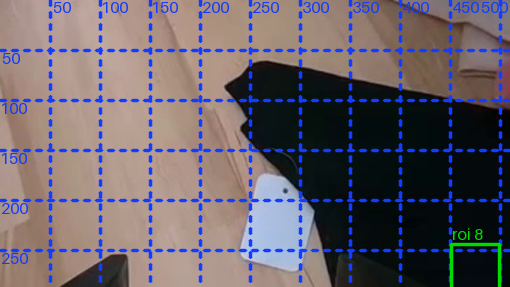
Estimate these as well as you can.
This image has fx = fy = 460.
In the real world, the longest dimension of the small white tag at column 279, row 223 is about 5.1 cm.
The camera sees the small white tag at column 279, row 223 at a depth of 26.3 cm.
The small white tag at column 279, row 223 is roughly 3.5 cm across.
